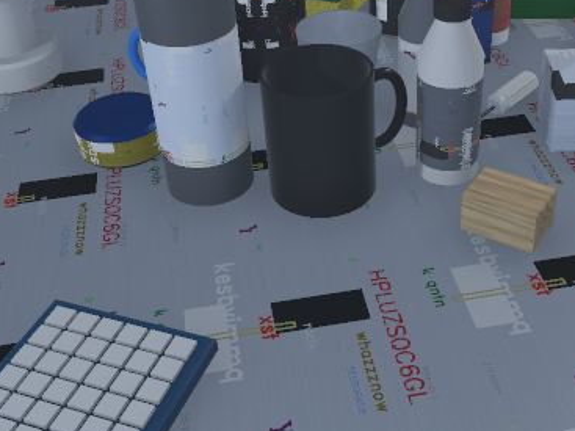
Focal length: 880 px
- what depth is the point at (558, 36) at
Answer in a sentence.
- The distance from the camera to the point at (558, 36) comes out to 94 centimeters.
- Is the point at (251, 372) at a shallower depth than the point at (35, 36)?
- yes
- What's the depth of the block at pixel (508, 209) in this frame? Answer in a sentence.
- The range from the camera to the block at pixel (508, 209) is 66 centimeters.
